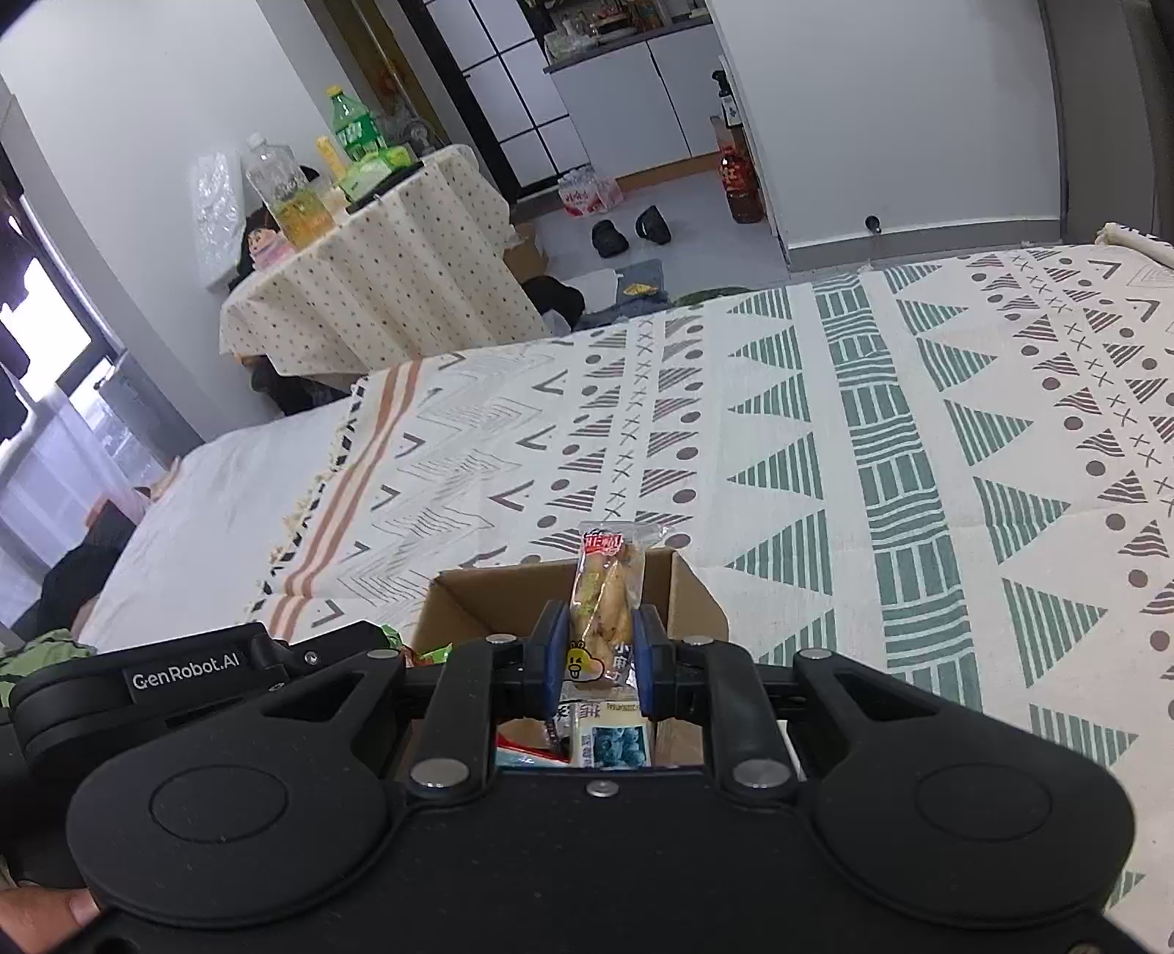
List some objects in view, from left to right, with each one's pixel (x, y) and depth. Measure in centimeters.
white plastic bag: [215, 180], 123.3 cm
green plastic bottle: [354, 126], 79.1 cm
brown cardboard box: [461, 605], 32.6 cm
brown cardboard box: [525, 260], 195.6 cm
white plastic bag: [582, 191], 229.4 cm
black shoe: [607, 241], 192.5 cm
white cabinet: [621, 111], 216.3 cm
black shoe: [650, 225], 183.0 cm
white cabinet: [686, 60], 190.6 cm
red-brown bottle: [738, 177], 160.9 cm

